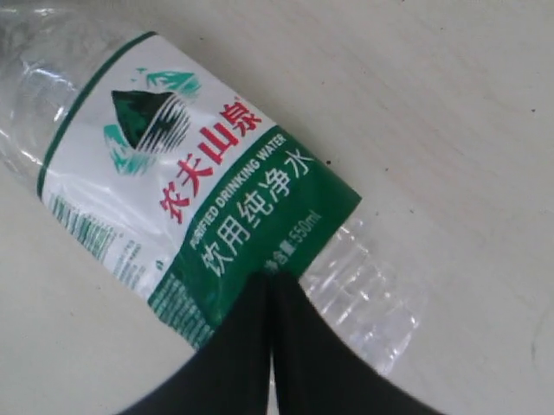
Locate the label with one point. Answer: column 190, row 198
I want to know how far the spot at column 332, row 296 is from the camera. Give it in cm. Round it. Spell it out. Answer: Seventeen centimetres
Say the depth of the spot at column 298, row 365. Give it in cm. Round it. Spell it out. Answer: Seven centimetres
